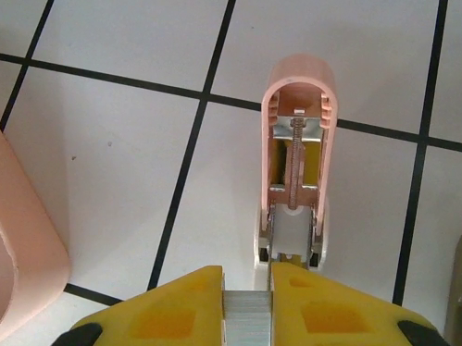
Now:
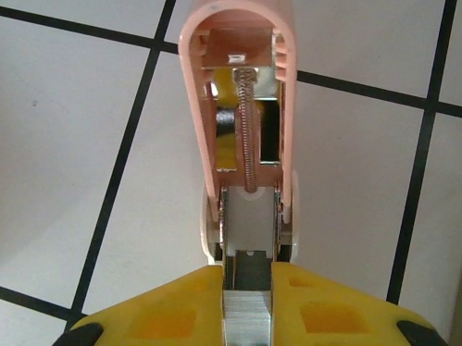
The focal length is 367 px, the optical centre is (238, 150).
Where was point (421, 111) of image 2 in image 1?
[415, 144]
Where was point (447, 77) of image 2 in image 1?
[435, 117]
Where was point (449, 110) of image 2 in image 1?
[437, 143]
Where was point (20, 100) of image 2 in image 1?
[99, 141]
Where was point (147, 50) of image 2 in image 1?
[197, 101]
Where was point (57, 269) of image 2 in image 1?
[131, 274]
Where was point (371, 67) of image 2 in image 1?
[374, 110]
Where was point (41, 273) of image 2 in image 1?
[118, 278]
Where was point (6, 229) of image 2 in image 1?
[90, 243]
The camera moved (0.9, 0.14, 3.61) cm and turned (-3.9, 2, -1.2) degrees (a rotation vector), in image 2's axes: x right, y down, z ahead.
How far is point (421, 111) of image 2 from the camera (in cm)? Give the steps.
Same point in image 1: (415, 144)
Lens distortion: small
Without the rotation = (415, 144) rotated by (3.9, -2, 1.2) degrees = (400, 123)
Disparity in x = 400 - 421 = -21 px
Pixels from centre = 400 - 238 = 162 px
Depth = (focal length * move right - pixels from centre * move ahead) / disparity = (367 * 0.9 - 162 * 3.61) / (-21) = (330.3 - 584.82) / (-21) = -254.52 / (-21) = 12.1 cm
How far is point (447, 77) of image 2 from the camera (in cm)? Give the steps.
Same point in image 1: (435, 117)
Lens distortion: small
Without the rotation = (435, 117) rotated by (3.9, -2, 1.2) degrees = (421, 96)
Disparity in x = 421 - 447 = -26 px
Pixels from centre = 421 - 238 = 183 px
Depth = (focal length * move right - pixels from centre * move ahead) / disparity = (367 * 0.9 - 183 * 3.61) / (-26) = (330.3 - 660.63) / (-26) = -330.33 / (-26) = 12.7 cm
